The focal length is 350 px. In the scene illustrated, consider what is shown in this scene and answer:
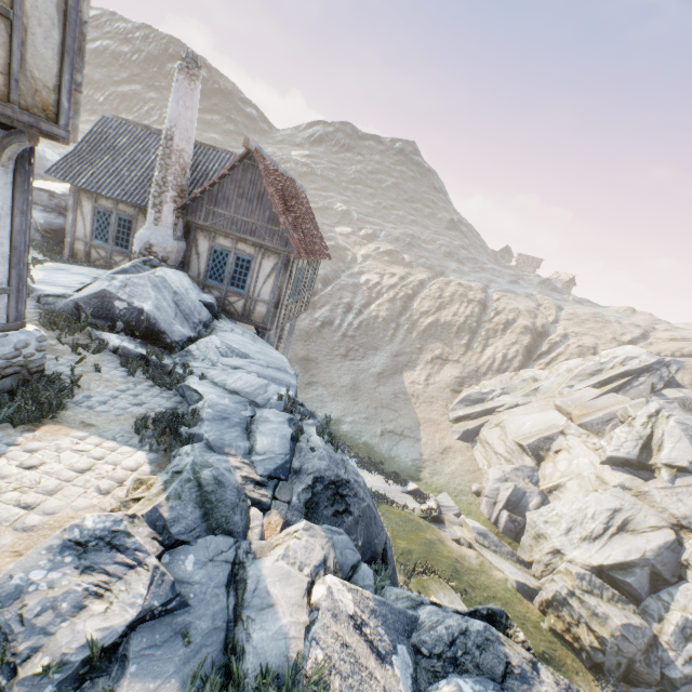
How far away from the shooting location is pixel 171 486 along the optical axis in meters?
4.12

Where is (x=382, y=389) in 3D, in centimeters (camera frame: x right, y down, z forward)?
(347, 419, 3312)

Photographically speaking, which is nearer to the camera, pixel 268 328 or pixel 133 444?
pixel 133 444

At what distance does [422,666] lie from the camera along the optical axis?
11.6ft

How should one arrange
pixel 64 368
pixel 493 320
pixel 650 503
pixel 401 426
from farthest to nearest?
1. pixel 493 320
2. pixel 401 426
3. pixel 650 503
4. pixel 64 368

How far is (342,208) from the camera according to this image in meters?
71.1

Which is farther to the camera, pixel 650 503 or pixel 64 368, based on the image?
pixel 650 503

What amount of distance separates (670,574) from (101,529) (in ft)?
74.6

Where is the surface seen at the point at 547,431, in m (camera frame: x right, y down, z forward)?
(14.84, 6.33, 25.47)

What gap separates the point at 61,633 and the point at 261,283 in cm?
1119

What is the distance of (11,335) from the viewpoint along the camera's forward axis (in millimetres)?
5391

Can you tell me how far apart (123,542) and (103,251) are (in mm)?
14224

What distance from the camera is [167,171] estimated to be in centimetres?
1167

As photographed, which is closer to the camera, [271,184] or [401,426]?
[271,184]

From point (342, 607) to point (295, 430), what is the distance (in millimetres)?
3298

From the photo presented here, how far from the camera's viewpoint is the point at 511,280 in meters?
68.6

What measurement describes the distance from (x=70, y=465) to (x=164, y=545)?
2221mm

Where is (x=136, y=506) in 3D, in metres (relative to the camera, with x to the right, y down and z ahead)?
(-2.29, 1.75, 3.78)

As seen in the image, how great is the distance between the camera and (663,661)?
1347 cm

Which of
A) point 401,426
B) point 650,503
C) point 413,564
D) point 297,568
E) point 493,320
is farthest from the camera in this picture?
point 493,320

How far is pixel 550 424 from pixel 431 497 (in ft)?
37.1

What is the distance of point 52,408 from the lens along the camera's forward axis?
5457 millimetres

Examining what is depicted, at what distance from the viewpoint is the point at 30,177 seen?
5062mm
